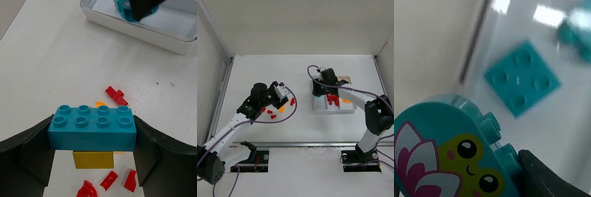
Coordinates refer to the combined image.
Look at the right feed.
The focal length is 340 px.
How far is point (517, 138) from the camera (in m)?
0.210
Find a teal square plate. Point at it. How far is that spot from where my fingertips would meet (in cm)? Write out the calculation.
Where the fingertips would meet: pixel (459, 158), depth ≈ 14.9 cm
Teal square plate: pixel (521, 77), depth ≈ 18.1 cm
Forward = object depth − fingertip depth = 18.1 − 14.9 = 3.2 cm
Right of the fingertips ≈ 3.2 cm
Down from the fingertips ≈ -3.9 cm
Straight-line distance = √(forward² + right² + down²) = √(3.2² + 3.2² + (-3.9)²) = 6.0 cm
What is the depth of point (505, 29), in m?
0.200
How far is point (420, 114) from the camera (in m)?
0.119
